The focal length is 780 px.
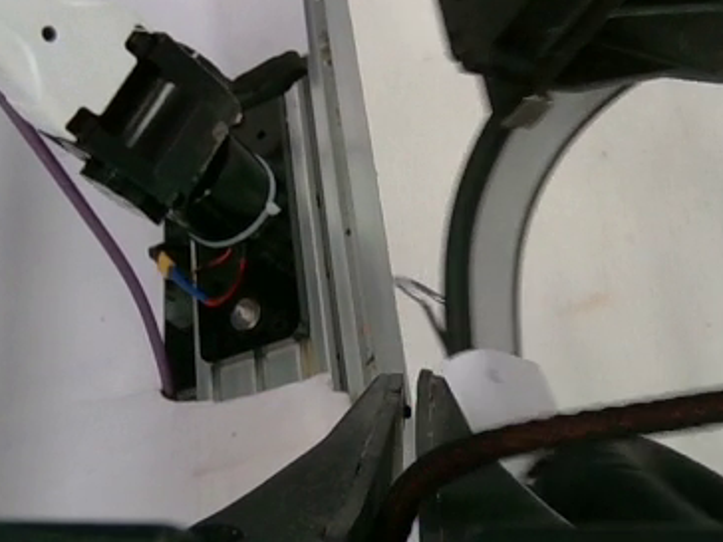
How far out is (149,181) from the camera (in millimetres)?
396

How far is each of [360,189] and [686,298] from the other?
0.22 m

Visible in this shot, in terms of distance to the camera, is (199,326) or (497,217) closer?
(497,217)

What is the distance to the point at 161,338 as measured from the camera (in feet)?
1.65

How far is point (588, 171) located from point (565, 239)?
0.04 m

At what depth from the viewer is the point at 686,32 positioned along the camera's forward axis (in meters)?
0.18

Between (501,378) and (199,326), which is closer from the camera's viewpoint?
(501,378)

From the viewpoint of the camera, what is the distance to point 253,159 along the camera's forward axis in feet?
1.55

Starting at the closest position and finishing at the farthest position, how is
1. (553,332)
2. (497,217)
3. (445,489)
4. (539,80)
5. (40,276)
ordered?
(445,489) → (539,80) → (497,217) → (553,332) → (40,276)

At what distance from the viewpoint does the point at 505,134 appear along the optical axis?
0.632ft

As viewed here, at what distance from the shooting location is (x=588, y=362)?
380 millimetres

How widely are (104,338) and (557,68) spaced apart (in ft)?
1.44

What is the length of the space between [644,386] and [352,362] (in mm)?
167

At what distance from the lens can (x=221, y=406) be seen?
0.47m

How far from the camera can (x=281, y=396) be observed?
45.1 centimetres

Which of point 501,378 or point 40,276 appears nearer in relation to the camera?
point 501,378

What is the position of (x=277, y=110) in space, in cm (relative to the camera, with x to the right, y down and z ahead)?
(-5.5, -10.7, 53.2)

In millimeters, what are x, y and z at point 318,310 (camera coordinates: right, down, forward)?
(-24, 24, 462)

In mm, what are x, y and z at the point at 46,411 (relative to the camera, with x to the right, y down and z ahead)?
(-204, 93, 525)

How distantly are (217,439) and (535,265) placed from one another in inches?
8.20

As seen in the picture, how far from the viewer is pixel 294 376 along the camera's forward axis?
453 mm

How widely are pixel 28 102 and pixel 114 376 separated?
0.21 metres

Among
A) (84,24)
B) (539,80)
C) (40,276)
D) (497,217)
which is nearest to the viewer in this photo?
(539,80)
